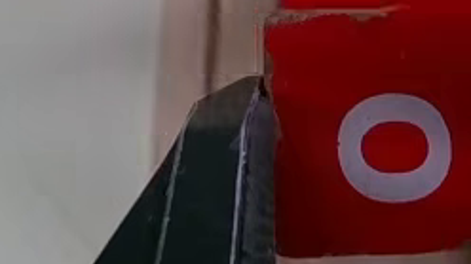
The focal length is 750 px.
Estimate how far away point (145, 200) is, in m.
0.069
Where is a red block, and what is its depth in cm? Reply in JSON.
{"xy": [392, 156], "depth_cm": 9.5}
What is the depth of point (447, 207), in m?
0.094
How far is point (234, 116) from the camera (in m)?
0.084
